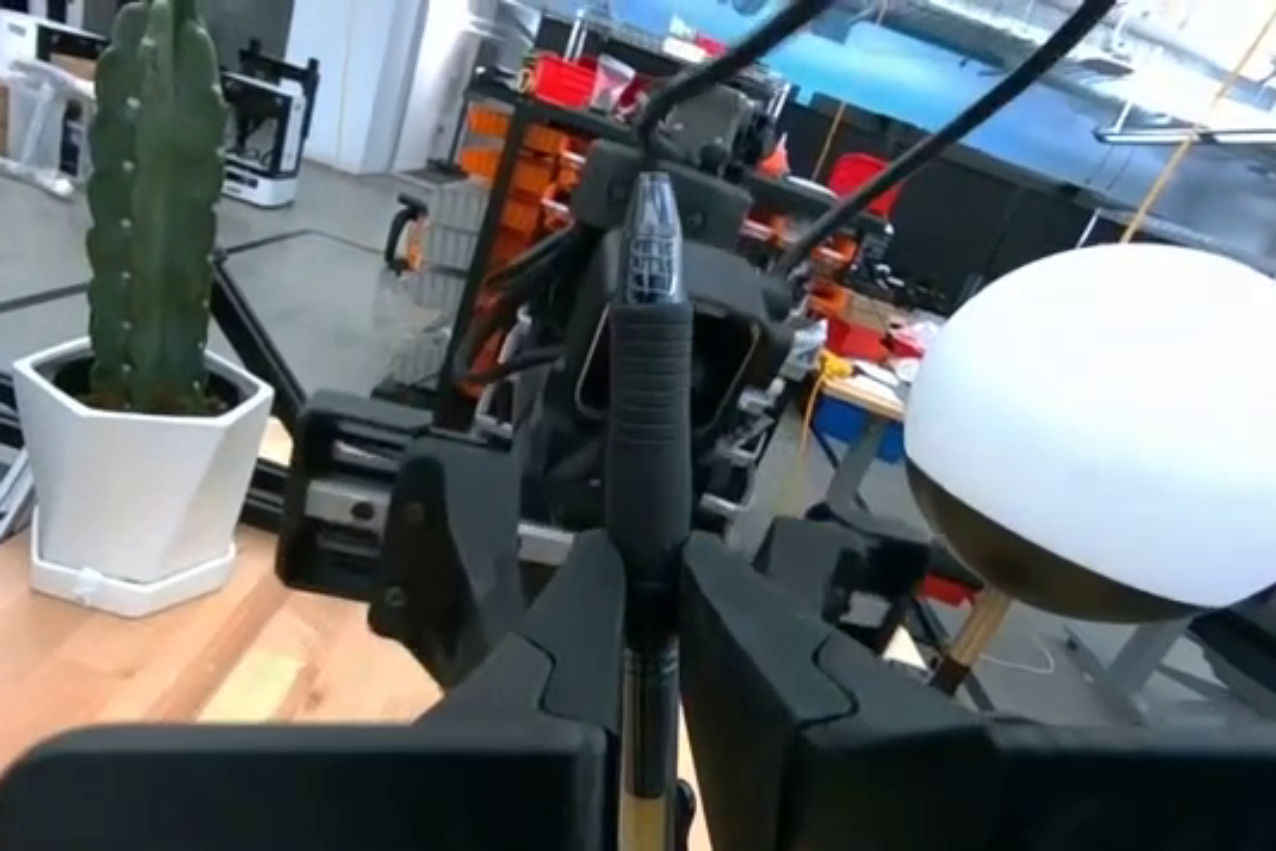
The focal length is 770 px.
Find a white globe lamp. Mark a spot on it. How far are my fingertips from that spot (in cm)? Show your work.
Where the fingertips would meet: at (640, 563), depth ~ 10.9 cm
White globe lamp: at (1117, 404), depth ~ 34.7 cm
Ahead = object depth - fingertip depth = 34.7 - 10.9 = 23.8 cm
Right of the fingertips ~ 24.1 cm
Down from the fingertips ~ -3.2 cm
Total distance = sqrt(ahead**2 + right**2 + down**2) = sqrt(23.8**2 + 24.1**2 + (-3.2)**2) = 34.0 cm
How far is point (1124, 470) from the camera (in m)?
0.343
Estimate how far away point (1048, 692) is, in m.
2.528
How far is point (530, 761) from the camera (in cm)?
3.4
